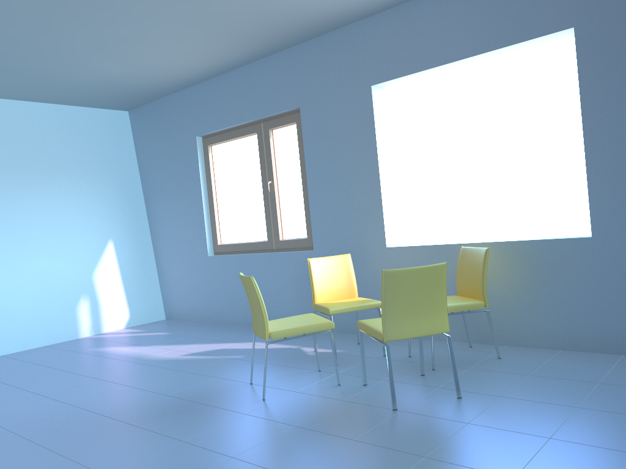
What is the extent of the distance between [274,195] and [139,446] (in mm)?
2926

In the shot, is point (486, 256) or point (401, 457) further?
point (486, 256)

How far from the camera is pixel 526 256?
3.55 meters

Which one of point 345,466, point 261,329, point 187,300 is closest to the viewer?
point 345,466

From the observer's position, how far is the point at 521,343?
11.9ft

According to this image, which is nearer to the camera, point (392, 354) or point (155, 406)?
point (155, 406)

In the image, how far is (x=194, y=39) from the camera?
431cm

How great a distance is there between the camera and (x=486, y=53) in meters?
3.62

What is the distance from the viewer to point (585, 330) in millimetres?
3343

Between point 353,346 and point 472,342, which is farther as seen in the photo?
point 353,346

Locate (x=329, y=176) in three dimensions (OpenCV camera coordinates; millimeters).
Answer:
(141, -486, 4562)

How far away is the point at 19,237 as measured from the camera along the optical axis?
531 cm

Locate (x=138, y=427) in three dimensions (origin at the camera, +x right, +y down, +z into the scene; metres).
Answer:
(-0.90, 1.00, 2.80)

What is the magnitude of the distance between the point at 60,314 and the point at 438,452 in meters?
4.51

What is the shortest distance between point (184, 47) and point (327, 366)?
2813 mm

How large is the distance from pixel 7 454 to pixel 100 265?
3449mm

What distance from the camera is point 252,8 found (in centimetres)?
381

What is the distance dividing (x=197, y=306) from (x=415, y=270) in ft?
12.2

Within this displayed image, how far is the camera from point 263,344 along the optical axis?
448 cm

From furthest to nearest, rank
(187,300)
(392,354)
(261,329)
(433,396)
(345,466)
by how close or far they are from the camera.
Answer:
(187,300)
(392,354)
(261,329)
(433,396)
(345,466)

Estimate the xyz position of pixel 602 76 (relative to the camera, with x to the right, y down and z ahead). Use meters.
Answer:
(1.69, -0.93, 3.17)

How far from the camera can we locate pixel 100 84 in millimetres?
5282

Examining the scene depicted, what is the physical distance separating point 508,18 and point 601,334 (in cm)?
207
